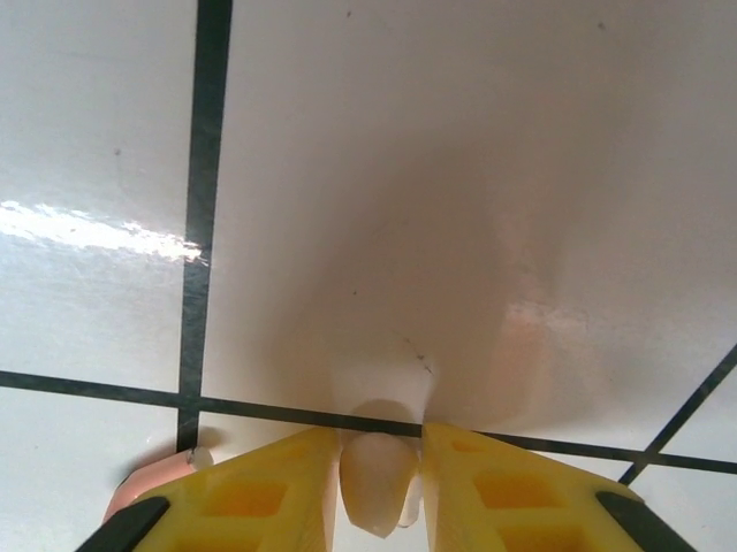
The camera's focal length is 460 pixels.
Compute the depth of point (271, 154) in camera coordinates.
roughly 0.061 meters

Can you tell how far point (214, 197) is from the camera?
roughly 0.064 meters

Along the viewing direction, how far away is point (411, 184)?
roughly 0.064 meters

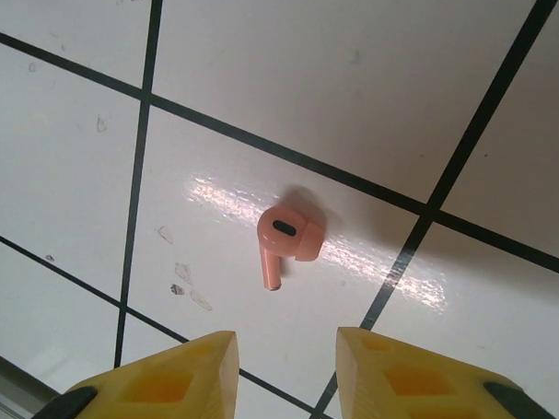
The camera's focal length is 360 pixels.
Compute the depth of point (192, 46) in camera coordinates.
roughly 0.112 meters

Can you tell how far point (216, 163) is from the camera?
roughly 0.124 meters

Along the viewing direction, how far away is point (220, 247)?
roughly 0.137 meters

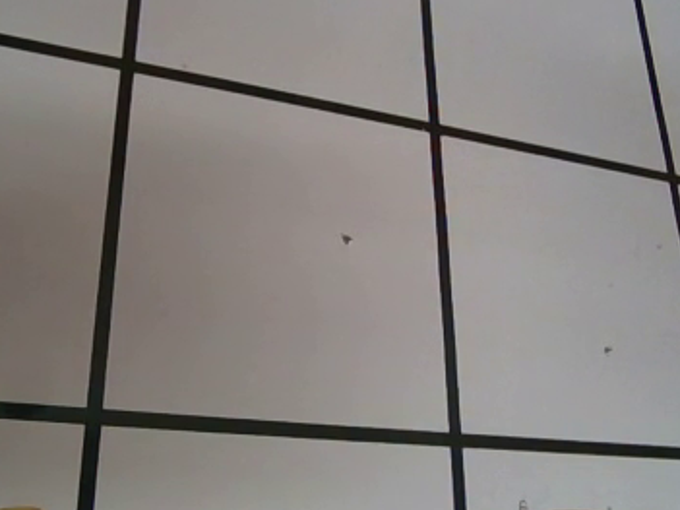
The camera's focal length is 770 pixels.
Compute the depth of point (636, 326) in camera coordinates.
roughly 0.259 meters

Can you tell how far point (144, 74) is from the camera?
roughly 0.218 meters

Along the viewing direction, how far away is point (349, 280)?
roughly 0.221 meters

